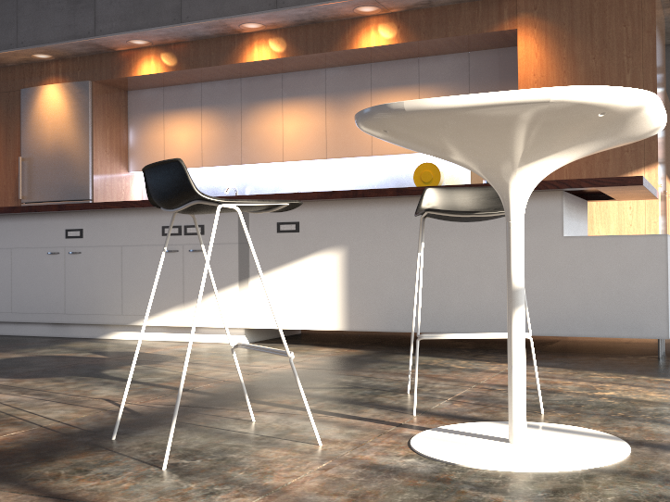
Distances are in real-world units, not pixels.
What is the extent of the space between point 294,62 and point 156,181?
5.67m

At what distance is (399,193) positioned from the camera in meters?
4.76

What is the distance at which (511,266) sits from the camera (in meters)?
2.35

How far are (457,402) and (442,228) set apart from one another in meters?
1.85

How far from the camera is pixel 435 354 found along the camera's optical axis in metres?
4.65

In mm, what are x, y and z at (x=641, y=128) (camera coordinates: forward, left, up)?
(2203, -834, 334)

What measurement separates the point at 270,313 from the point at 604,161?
9.80ft

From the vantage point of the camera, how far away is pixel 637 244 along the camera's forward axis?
4308 millimetres

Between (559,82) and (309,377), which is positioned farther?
(559,82)

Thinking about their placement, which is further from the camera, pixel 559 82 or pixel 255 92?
pixel 255 92

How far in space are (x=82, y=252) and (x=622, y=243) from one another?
3697 mm

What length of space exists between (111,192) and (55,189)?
22.5 inches

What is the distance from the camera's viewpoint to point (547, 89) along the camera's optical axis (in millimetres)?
1930

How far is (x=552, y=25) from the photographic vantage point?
657 cm

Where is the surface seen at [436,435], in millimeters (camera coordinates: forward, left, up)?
(2472, -309, -558)

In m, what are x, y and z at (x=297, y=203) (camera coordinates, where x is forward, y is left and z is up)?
(2.46, 0.11, 0.14)

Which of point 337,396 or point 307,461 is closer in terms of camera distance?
point 307,461

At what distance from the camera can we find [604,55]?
6399 millimetres

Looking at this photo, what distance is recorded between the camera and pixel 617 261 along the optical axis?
4.35m

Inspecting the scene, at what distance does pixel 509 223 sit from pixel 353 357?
2.31m

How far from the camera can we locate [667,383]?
3437 millimetres

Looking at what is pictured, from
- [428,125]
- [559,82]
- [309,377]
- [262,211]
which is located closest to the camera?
[428,125]

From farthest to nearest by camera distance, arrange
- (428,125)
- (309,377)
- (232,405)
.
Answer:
(309,377)
(232,405)
(428,125)
